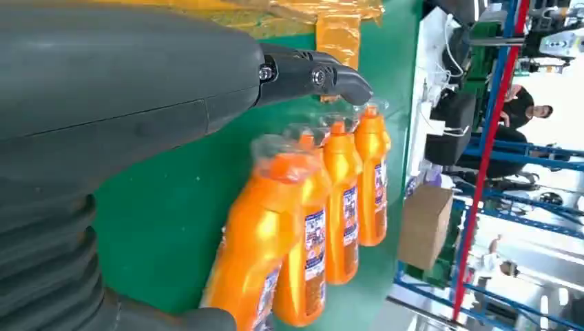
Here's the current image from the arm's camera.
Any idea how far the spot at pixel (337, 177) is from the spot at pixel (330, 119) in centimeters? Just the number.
9.5

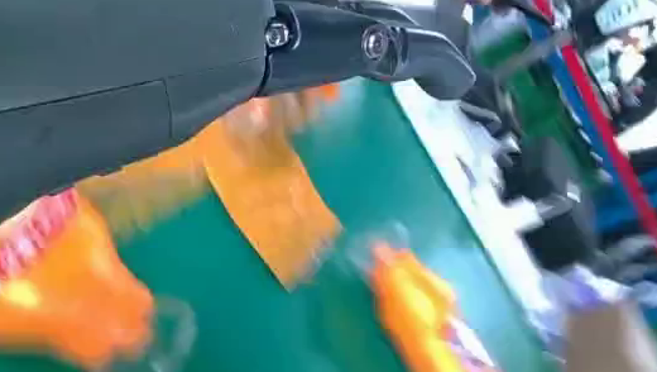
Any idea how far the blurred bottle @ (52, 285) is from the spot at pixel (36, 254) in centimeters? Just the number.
1.5

